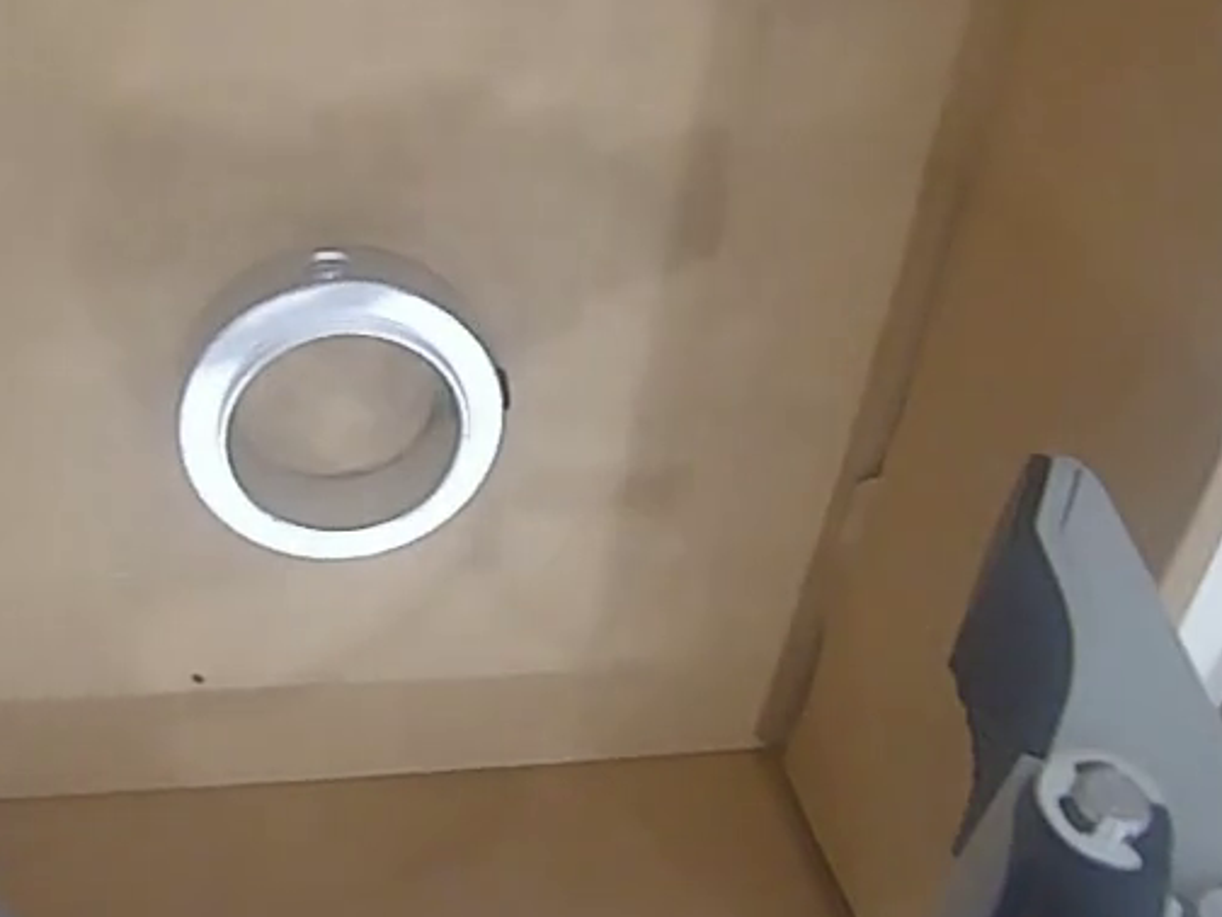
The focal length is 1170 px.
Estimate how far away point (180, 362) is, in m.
0.182
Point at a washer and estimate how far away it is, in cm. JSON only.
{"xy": [321, 294], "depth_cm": 16.8}
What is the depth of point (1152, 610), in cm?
10.5
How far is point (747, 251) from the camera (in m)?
0.185
